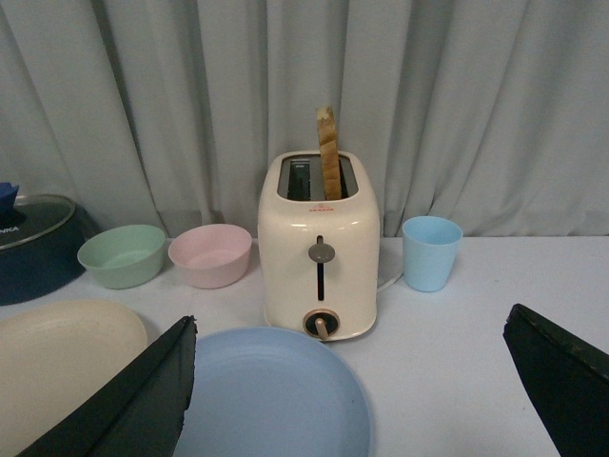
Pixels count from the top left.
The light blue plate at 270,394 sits 0.373 metres from the camera.
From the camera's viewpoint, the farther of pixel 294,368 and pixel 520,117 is pixel 520,117.
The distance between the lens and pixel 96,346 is 0.432 metres.
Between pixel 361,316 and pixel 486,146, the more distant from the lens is pixel 486,146.
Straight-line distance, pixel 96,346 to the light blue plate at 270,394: 0.216 metres.
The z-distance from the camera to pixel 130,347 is 0.418 metres.
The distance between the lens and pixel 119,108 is 0.510 metres.
